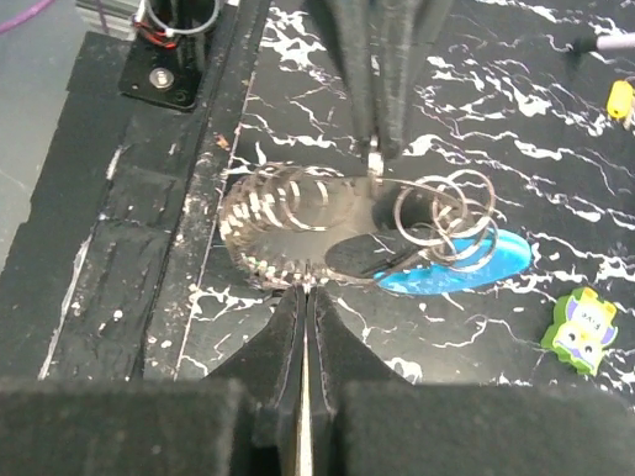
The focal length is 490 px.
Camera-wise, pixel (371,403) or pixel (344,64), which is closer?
pixel (371,403)

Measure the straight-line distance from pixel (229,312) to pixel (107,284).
102 mm

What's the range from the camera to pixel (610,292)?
477 mm

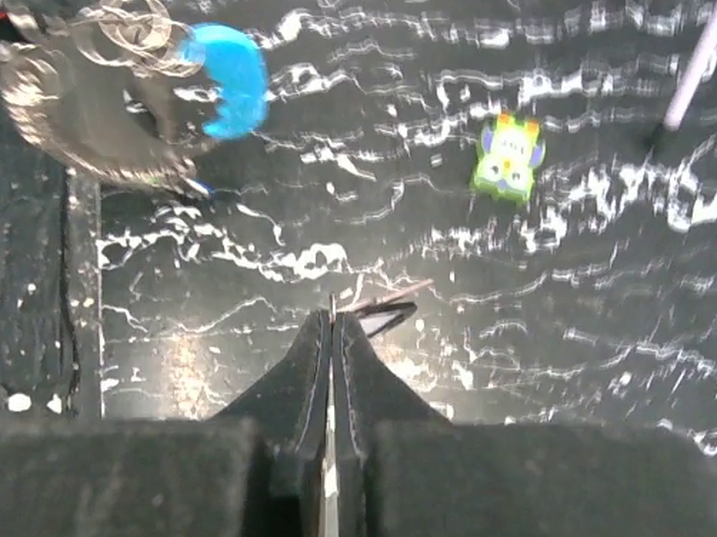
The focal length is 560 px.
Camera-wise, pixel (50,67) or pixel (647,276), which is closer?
pixel (50,67)

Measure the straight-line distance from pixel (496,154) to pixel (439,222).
74 mm

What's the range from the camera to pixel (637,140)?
505 mm

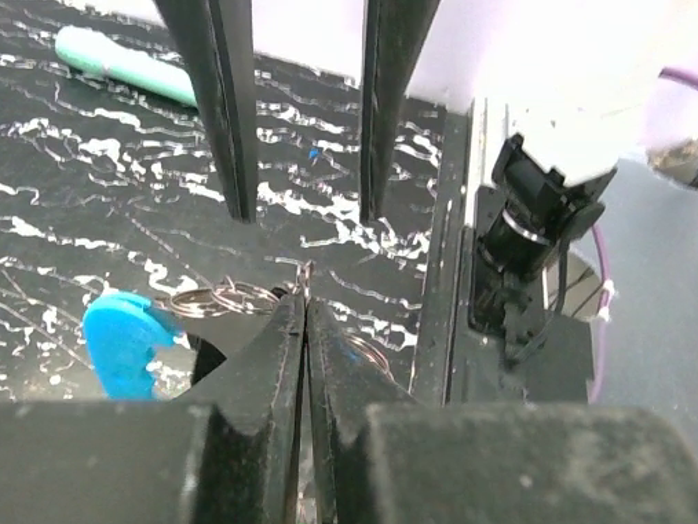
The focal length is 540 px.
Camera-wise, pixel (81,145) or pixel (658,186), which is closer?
pixel (81,145)

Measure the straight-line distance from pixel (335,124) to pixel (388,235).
180 mm

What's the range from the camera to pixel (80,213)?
476 mm

